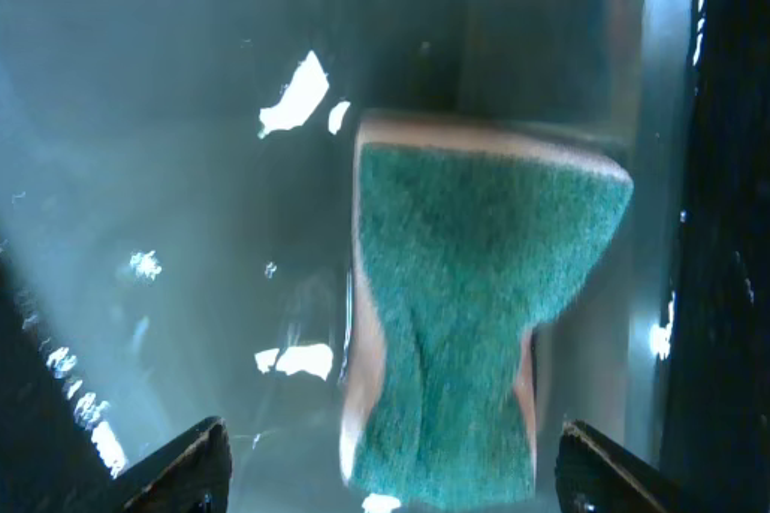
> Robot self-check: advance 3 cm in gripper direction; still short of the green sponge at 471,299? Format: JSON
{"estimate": false}
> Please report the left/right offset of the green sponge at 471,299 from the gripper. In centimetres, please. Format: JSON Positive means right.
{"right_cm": 1.6}
